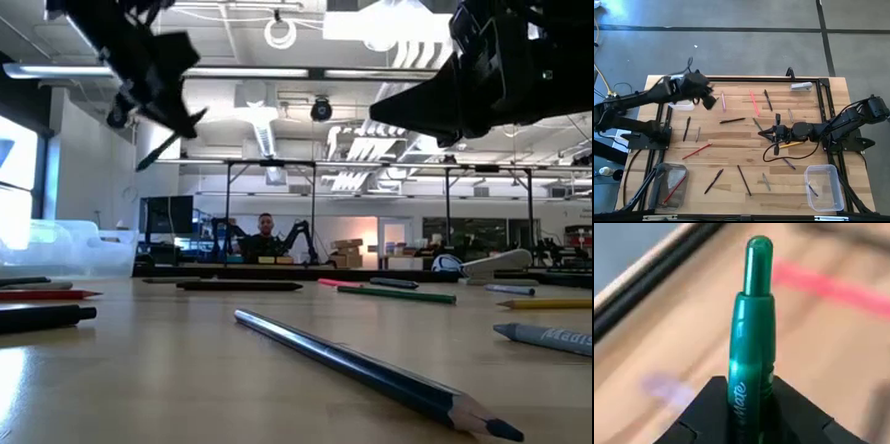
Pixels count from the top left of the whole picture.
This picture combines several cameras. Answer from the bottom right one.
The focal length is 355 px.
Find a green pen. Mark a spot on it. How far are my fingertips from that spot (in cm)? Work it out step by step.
Where the fingertips would meet: pixel (747, 395), depth ~ 11.0 cm
Green pen: pixel (746, 352), depth ~ 8.1 cm
Forward = object depth - fingertip depth = 8.1 - 11.0 = -2.9 cm
Right of the fingertips ~ -0.3 cm
Down from the fingertips ~ -1.5 cm
Total distance = sqrt(forward**2 + right**2 + down**2) = sqrt((-2.9)**2 + (-0.3)**2 + (-1.5)**2) = 3.3 cm
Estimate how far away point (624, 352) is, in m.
0.348
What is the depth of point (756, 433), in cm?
8.5
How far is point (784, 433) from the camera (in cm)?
7.6
